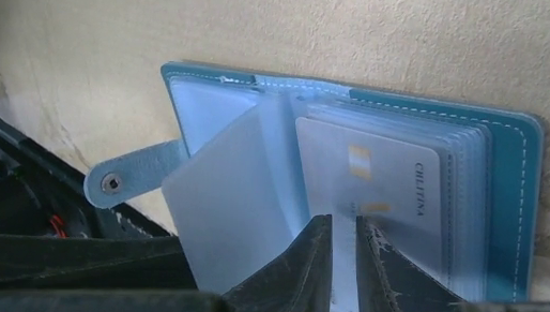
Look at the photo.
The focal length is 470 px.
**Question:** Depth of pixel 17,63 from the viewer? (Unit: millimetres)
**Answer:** approximately 378 millimetres

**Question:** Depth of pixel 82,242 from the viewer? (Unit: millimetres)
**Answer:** approximately 139 millimetres

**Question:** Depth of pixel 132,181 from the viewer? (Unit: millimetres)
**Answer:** approximately 225 millimetres

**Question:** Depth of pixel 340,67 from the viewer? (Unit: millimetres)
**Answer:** approximately 147 millimetres

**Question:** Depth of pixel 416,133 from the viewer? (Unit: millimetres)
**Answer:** approximately 124 millimetres

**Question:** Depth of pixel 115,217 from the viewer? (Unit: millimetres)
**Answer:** approximately 364 millimetres

